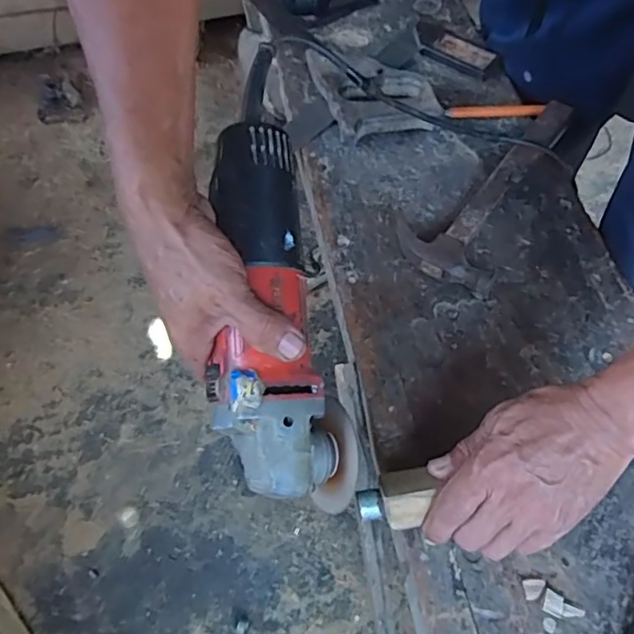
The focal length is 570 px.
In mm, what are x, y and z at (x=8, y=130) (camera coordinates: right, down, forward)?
(-666, -402, 1294)

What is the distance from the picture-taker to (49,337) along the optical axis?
1.06 metres

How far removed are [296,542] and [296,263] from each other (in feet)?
1.94

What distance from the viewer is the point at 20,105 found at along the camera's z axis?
1317 millimetres

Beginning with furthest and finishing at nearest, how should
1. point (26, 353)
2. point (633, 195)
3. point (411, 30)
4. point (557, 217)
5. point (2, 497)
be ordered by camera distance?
point (26, 353) → point (2, 497) → point (411, 30) → point (557, 217) → point (633, 195)

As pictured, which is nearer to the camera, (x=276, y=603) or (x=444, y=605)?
(x=444, y=605)

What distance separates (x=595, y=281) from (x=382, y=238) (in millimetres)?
196

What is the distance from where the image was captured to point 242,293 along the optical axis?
0.34 m

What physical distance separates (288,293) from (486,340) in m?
0.20

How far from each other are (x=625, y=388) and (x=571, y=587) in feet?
0.47

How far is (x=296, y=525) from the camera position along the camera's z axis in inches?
33.38

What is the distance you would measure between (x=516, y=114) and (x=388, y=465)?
0.43m

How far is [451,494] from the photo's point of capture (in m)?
0.35

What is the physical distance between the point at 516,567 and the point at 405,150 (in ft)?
1.38

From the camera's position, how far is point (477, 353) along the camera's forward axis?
46.6 centimetres

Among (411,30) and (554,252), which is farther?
(411,30)

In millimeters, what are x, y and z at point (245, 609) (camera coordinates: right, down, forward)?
(-100, 411, 791)

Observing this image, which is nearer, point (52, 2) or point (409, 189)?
point (409, 189)

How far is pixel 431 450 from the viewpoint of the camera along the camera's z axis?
0.42 m

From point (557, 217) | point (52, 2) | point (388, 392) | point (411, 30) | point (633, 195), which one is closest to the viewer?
point (388, 392)

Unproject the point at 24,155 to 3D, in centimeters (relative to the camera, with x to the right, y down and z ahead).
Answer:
(-62.3, -34.4, 127.2)

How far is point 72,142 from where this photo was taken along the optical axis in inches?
50.65

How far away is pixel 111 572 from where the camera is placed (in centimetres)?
82.9
